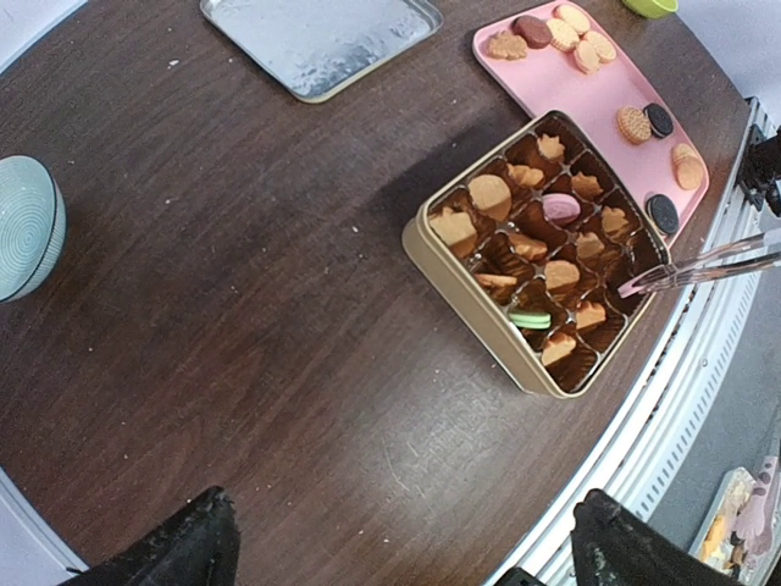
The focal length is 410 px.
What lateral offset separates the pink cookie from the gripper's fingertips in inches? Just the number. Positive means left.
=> -5
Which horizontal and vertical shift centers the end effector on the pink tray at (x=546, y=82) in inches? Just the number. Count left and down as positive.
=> [-6, -6]
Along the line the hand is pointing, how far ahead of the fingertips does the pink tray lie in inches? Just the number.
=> 15
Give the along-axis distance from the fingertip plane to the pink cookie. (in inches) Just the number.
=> 10
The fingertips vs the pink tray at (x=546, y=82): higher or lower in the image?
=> lower
